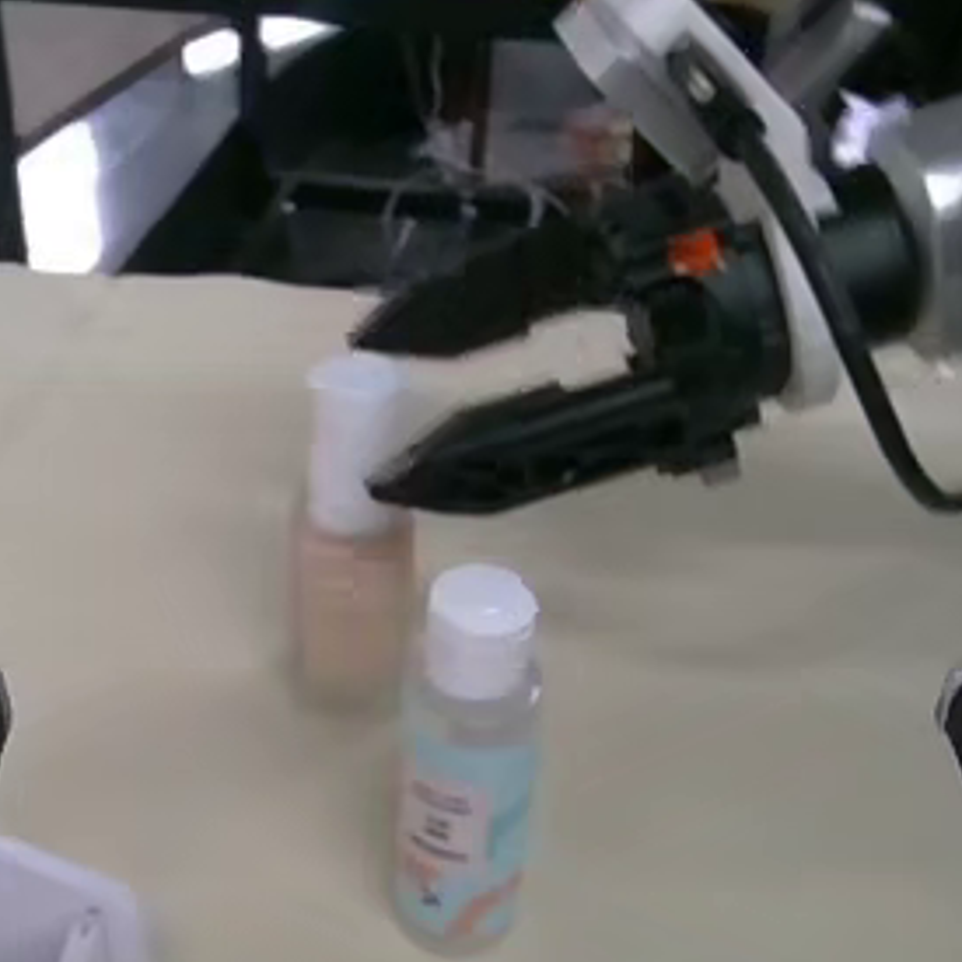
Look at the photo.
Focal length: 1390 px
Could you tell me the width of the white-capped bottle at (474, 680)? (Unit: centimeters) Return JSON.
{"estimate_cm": 3.0}
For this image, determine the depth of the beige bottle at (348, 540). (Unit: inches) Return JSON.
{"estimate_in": 14.6}
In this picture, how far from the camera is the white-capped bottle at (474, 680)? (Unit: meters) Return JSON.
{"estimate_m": 0.295}
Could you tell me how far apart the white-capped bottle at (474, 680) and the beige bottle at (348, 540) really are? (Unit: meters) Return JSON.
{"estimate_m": 0.086}
